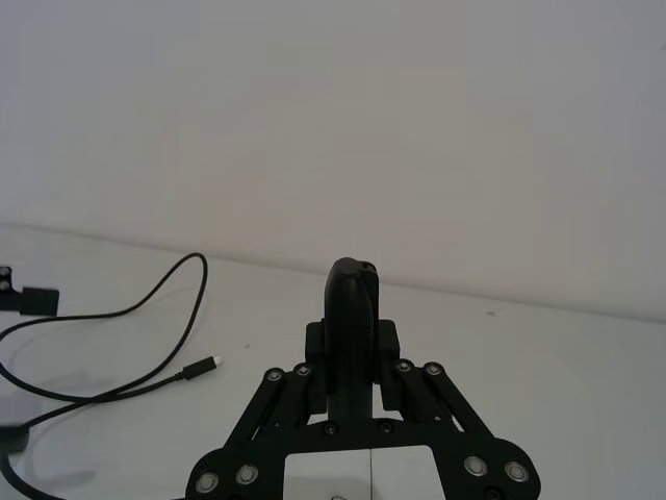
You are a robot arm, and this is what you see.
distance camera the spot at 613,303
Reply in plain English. Measured from the camera, the spot at 613,303 is 54 cm away.
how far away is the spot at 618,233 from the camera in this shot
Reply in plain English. The distance between the lens and the spot at 618,233 is 50 cm.
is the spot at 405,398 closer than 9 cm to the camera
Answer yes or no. No.
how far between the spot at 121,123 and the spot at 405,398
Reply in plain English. Measured point to point, the spot at 121,123 and the spot at 405,398 are 59 cm apart.
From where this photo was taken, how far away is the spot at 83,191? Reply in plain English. Relative to the camera, the spot at 83,191 sits at a depth of 64 cm.
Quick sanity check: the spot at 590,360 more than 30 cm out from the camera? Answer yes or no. Yes.
